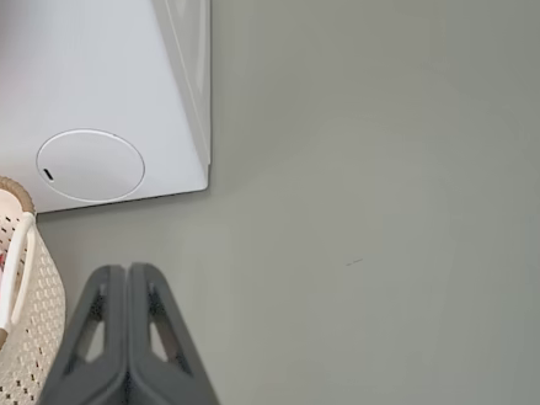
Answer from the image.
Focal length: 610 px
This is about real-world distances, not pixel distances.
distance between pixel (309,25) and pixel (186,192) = 30.5 cm.
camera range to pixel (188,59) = 59.5 cm.
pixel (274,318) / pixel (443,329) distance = 13.5 cm.
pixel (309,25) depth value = 83.4 cm.
